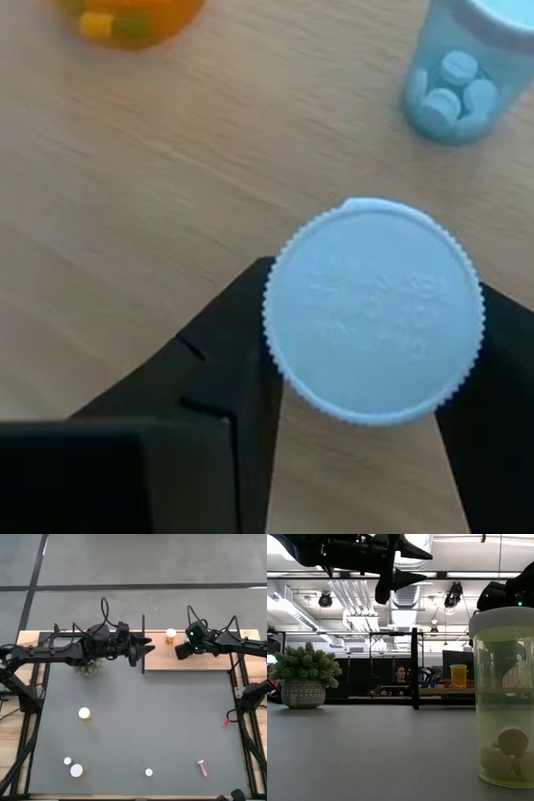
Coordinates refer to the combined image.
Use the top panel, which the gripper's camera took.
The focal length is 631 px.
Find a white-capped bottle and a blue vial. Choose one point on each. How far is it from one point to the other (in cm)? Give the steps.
White-capped bottle: at (373, 314), depth ≈ 7.4 cm
Blue vial: at (500, 6), depth ≈ 8.3 cm
Offset in the image plane ≈ 4.3 cm
Depth offset = 8.3 − 7.4 = 0.9 cm
Total distance = √(offset in the image plane² + depth offset²) = √(4.3² + 0.9²) = 4.4 cm
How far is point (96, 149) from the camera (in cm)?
14.4
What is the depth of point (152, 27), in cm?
14.2
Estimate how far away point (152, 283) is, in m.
0.14
